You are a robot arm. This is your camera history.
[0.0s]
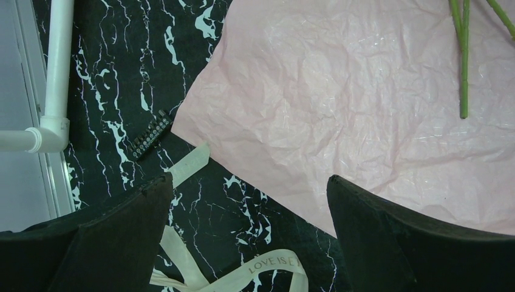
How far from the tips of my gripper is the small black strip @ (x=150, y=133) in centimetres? 23.5
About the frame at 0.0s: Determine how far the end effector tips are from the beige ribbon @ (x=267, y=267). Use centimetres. 21.1
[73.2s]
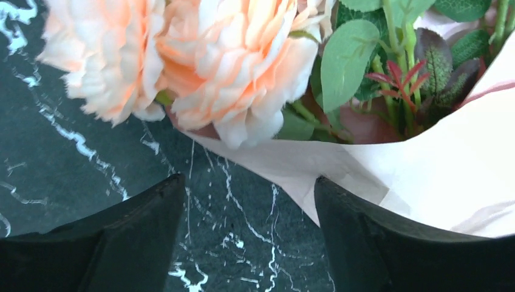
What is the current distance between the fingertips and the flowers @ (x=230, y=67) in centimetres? 7.9
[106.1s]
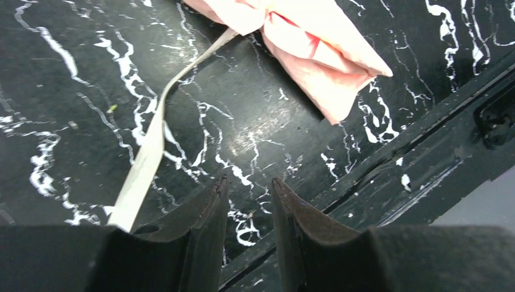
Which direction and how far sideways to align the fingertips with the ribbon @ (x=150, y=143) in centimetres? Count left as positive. 10.5
